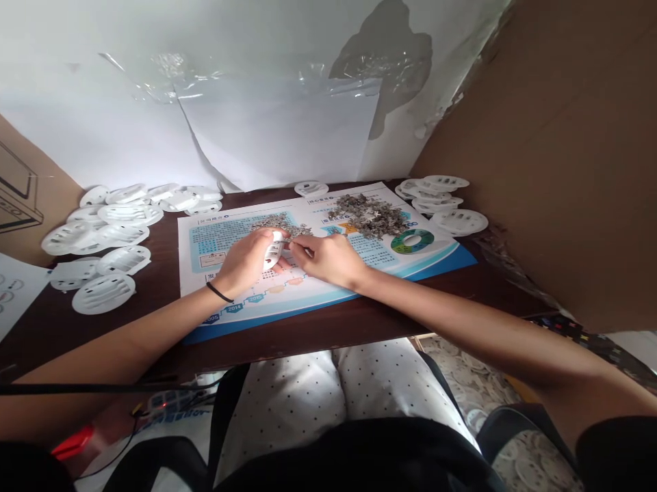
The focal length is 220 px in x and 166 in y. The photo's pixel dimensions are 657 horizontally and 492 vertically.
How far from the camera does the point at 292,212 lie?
0.407 m

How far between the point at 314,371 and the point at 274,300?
0.231 meters

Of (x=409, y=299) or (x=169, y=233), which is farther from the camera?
(x=169, y=233)

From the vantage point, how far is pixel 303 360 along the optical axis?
0.390 metres

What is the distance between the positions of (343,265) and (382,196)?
272mm

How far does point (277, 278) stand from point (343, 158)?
33.2 centimetres

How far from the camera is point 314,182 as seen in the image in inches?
18.46

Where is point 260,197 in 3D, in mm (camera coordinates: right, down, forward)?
(-150, -141, 465)

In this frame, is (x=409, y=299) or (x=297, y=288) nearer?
(x=409, y=299)

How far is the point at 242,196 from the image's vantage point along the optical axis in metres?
0.448

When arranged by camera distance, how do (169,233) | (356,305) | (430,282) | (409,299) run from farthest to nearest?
(169,233) > (430,282) > (356,305) > (409,299)

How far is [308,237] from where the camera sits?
10.81 inches

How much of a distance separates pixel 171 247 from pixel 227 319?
0.618 feet

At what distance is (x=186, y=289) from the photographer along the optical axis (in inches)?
11.06

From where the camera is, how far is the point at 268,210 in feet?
1.336

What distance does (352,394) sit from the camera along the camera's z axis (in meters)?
0.386

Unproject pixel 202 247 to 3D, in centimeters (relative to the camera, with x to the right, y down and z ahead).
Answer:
(-20.1, 0.4, 33.2)

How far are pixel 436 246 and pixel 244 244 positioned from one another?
11.42 inches

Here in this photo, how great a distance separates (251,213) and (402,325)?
33.7 cm

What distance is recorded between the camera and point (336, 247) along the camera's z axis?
0.842ft

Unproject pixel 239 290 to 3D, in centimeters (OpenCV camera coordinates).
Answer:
(-10.3, 6.8, 24.4)

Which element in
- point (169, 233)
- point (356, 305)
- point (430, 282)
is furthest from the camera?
point (169, 233)

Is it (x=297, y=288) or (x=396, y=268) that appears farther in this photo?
(x=396, y=268)
